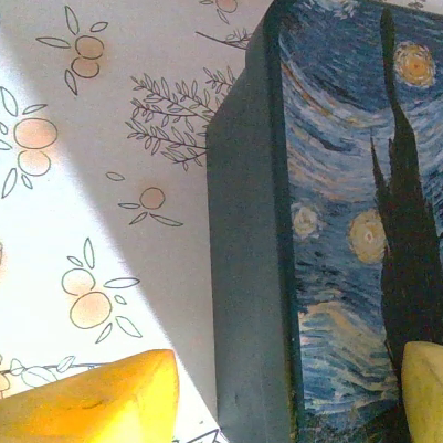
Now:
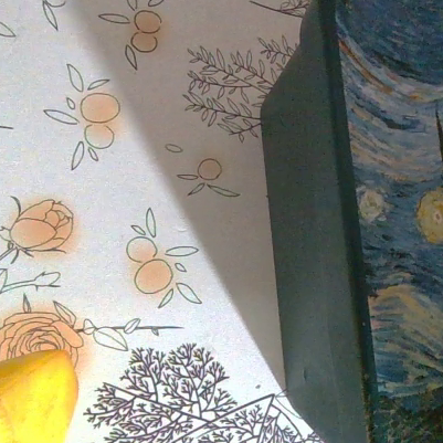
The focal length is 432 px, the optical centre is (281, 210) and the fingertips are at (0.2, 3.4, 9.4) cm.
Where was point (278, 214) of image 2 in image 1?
[218, 239]
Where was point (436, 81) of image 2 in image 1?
[372, 108]
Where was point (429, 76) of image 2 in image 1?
[365, 104]
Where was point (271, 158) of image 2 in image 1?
[213, 184]
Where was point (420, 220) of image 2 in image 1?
[352, 239]
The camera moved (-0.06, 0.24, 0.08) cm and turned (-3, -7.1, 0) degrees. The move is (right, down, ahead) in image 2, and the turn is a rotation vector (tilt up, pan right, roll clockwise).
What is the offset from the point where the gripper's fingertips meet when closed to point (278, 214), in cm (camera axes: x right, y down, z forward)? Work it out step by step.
Same point in image 1: (218, 239)
Lens distortion: small
With the camera's turn undone = (218, 239) rotated by (3, 7.1, 0) degrees = (272, 216)
Shift in x = 272 - 278 = -6 px, too small to triangulate
Depth by eye ~ 14.6 cm
Right of the camera = (x - centre x) * depth / focal length = (278 - 281) * 14.6 / 432 = -0.1 cm
Down from the camera = (y - centre y) * depth / focal length = (214 - 210) * 14.6 / 432 = 0.1 cm
From the fingertips = (right, down, depth) - fingertips = (-0.1, 0.1, 14.6) - (0.2, 3.4, 9.4) = (-0.3, -3.3, 5.2) cm
Would the fingertips close on that exact spot? no
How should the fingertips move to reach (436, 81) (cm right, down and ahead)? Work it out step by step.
Same point in image 1: (372, 108)
Lens distortion: small
With the camera's turn undone = (372, 108) rotated by (3, 7.1, 0) degrees = (431, 80)
Shift in x = 431 - 436 = -5 px, too small to triangulate
Depth by eye ~ 9.7 cm
Right of the camera = (x - centre x) * depth / focal length = (436 - 281) * 9.7 / 432 = 3.5 cm
Down from the camera = (y - centre y) * depth / focal length = (81 - 210) * 9.7 / 432 = -2.9 cm
From the fingertips = (right, down, depth) - fingertips = (3.5, -2.9, 9.7) - (0.2, 3.4, 9.4) = (3.3, -6.3, 0.3) cm
Would the fingertips close on that exact spot? no
